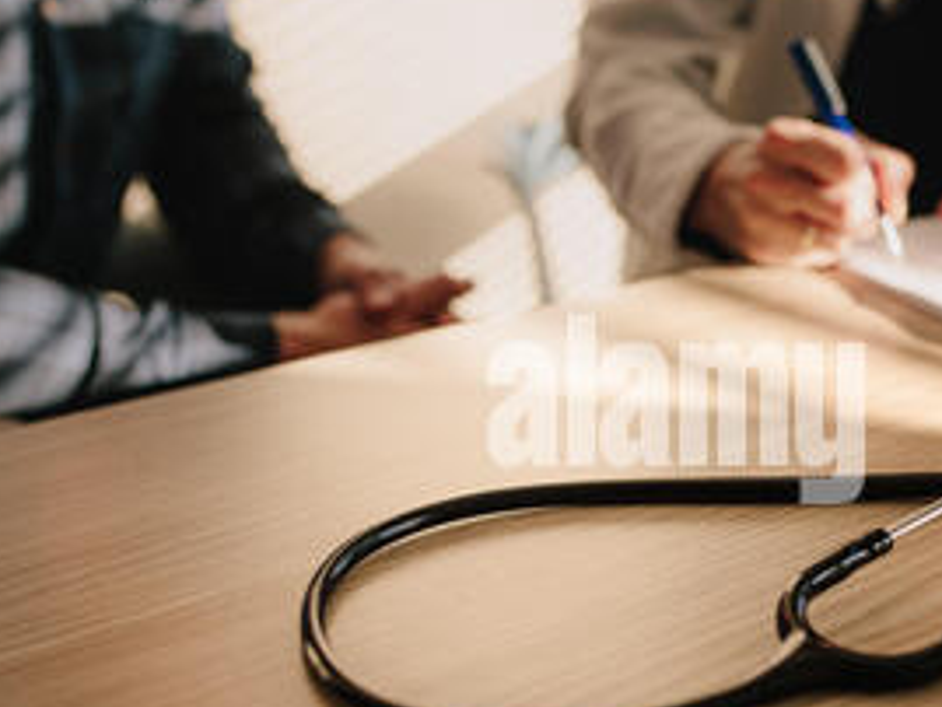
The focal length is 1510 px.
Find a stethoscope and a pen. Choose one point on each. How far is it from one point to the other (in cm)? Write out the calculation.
Stethoscope: pixel (800, 642), depth: about 52.9 cm
Pen: pixel (838, 117), depth: about 92.0 cm
Difference in the image plane: about 27.7 cm
Depth difference = 92.0 - 52.9 = 39.1 cm
Distance = sqrt(difference in the image plane^2 + depth difference^2) = sqrt(27.7^2 + 39.1^2) = 47.9 cm
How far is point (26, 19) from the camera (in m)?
1.106
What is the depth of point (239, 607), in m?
0.576
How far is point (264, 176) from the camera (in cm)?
125.3
